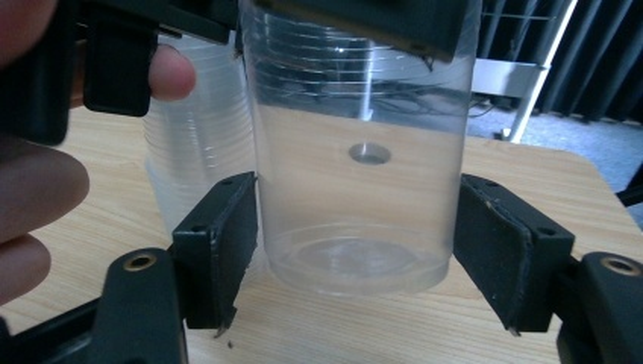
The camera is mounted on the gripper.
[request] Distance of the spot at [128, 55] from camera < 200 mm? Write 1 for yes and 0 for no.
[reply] 1
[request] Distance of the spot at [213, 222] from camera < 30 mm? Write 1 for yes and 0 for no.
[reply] 0
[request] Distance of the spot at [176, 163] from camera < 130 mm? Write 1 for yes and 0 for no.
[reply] 0
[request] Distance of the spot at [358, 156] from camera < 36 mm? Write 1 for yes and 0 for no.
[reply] 0
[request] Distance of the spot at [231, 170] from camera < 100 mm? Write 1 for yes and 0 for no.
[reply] 0
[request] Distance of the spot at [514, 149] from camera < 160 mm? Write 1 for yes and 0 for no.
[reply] 0
